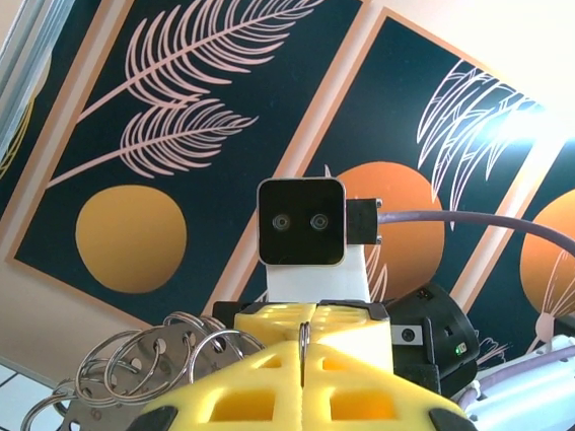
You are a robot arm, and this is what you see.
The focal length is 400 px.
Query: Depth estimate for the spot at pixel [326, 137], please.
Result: Approximately 63.3 centimetres.
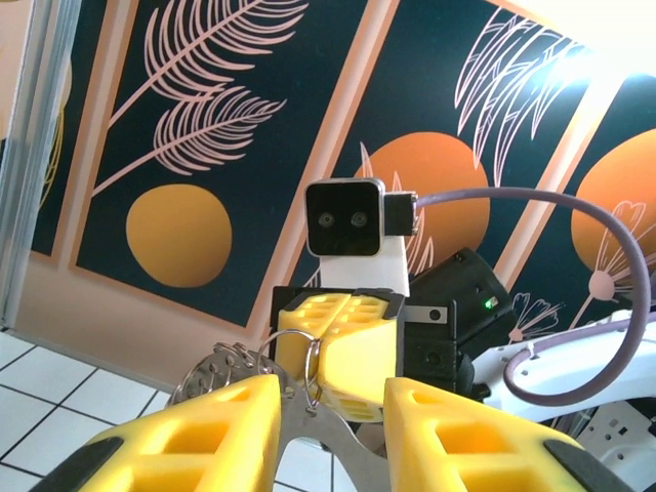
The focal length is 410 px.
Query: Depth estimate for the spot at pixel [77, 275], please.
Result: Approximately 69.1 centimetres.
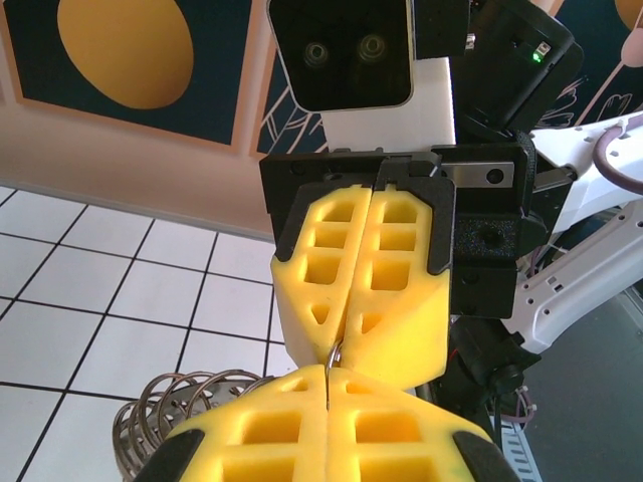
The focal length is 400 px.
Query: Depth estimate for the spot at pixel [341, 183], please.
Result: Approximately 14.0 centimetres.
